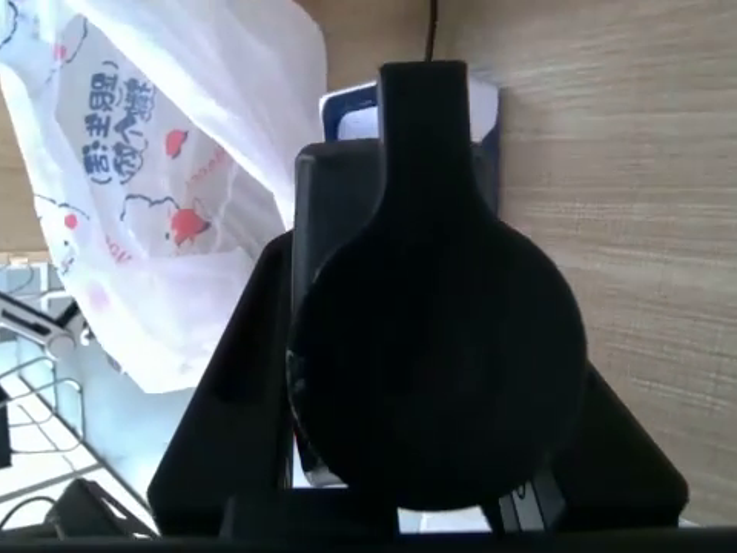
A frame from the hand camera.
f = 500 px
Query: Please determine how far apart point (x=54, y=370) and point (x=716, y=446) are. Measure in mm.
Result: I'd say 3714mm.
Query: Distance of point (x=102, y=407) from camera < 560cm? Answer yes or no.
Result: Yes
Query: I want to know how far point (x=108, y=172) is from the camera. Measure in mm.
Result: Maybe 443mm.
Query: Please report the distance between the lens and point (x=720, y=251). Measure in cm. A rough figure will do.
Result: It's roughly 25cm from the lens.
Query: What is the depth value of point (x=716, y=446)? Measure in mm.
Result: It's 257mm away.
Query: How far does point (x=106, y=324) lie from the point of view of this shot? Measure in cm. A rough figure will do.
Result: That's 42cm.
